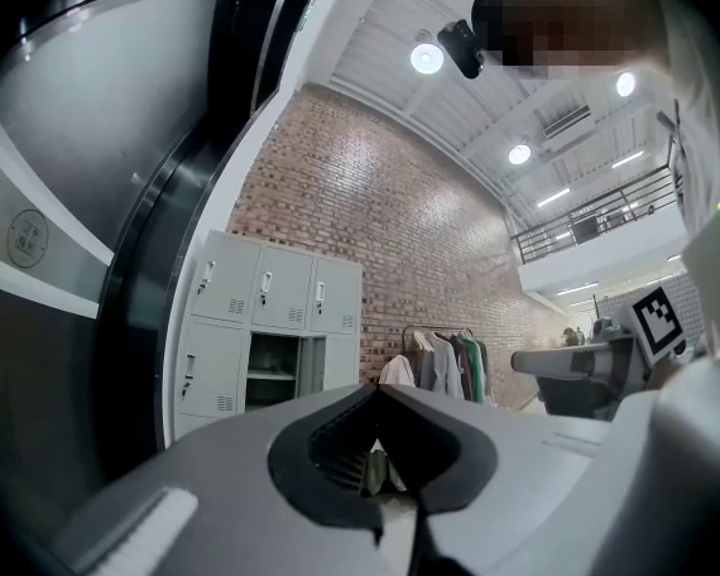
Report the depth value at pixel [457, 311]. [m] Answer in JSON.
Answer:
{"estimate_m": 1.96}
Pixel [187, 370] is how far from the camera in m? Answer in JSON.
Answer:
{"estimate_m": 0.58}
What distance separates pixel [238, 401] from the camera in m? Answer in JSON.
Answer:
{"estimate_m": 0.65}
Any idea how far pixel [187, 370] is from pixel [469, 356] in m? Answer in JSON.
Answer:
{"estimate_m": 1.77}
Is pixel [416, 263] more remote from the camera than pixel [284, 225]? Answer in JSON.
Answer:
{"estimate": true}
what is distance between pixel [254, 318] and pixel [284, 225]
[m] Answer in JSON.
Answer:
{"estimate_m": 0.82}
